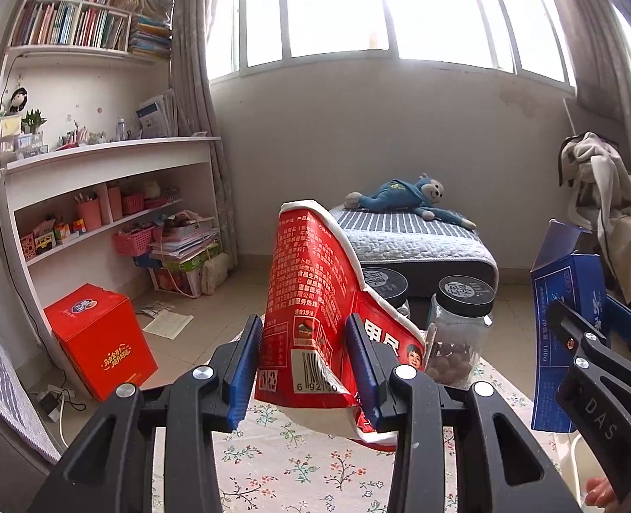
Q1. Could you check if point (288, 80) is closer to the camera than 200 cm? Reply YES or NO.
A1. YES.

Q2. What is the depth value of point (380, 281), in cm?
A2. 36.9 cm, roughly.

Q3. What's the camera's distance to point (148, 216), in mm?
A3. 1154 mm, roughly.

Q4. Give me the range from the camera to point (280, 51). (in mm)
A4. It's 1026 mm away.

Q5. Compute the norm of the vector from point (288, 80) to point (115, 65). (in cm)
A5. Straight line: 91.0 cm.

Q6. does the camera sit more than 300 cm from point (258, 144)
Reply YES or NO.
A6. NO.

